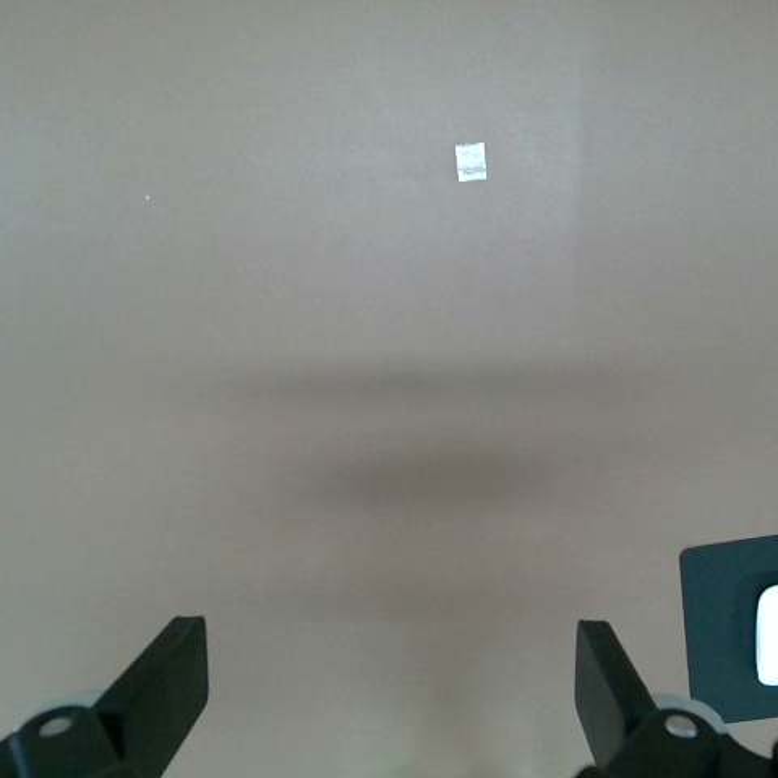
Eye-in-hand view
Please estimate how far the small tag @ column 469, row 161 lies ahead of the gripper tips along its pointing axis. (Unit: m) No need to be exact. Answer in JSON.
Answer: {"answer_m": 0.39}
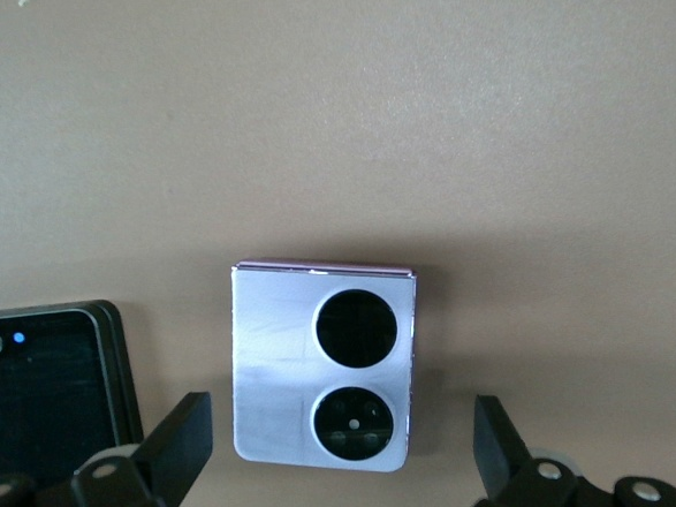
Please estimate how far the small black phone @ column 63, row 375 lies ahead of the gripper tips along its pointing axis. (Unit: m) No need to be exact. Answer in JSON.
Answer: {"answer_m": 0.03}
